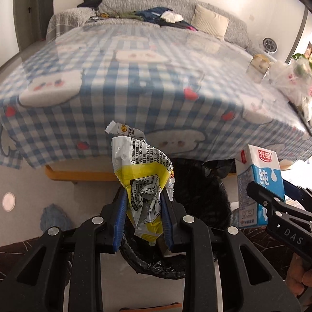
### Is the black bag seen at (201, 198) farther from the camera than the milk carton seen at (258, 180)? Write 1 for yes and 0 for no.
1

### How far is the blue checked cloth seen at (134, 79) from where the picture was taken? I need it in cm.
17.0

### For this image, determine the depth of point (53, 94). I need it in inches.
5.5

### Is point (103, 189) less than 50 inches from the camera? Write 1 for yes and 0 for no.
1

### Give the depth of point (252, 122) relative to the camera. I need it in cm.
22.8

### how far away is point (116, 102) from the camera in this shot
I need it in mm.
170

